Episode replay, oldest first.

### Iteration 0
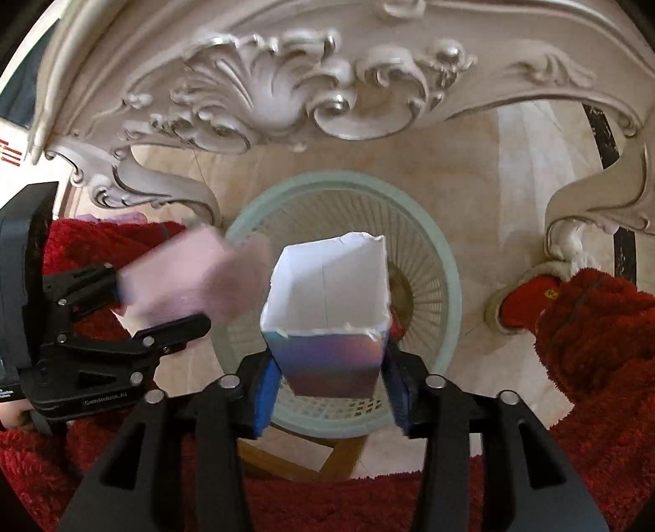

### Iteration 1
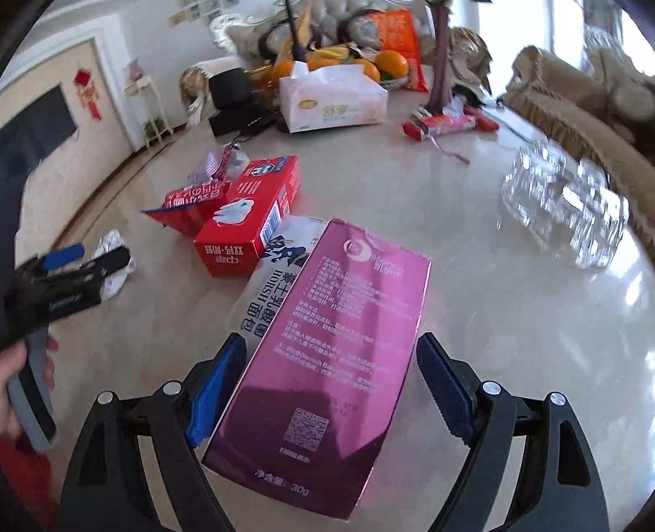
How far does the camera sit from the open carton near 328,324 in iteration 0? approx. 3.2 in
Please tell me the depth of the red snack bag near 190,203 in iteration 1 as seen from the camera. approx. 6.6 in
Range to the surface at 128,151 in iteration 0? approx. 10.4 in
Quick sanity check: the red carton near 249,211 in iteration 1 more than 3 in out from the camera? yes
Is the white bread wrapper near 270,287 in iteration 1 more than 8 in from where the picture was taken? no
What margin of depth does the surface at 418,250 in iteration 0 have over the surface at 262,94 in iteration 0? approx. 3.9 in
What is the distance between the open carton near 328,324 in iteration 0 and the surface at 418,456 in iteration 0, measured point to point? approx. 18.8 in
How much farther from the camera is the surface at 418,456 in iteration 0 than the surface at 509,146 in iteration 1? 4.4 in
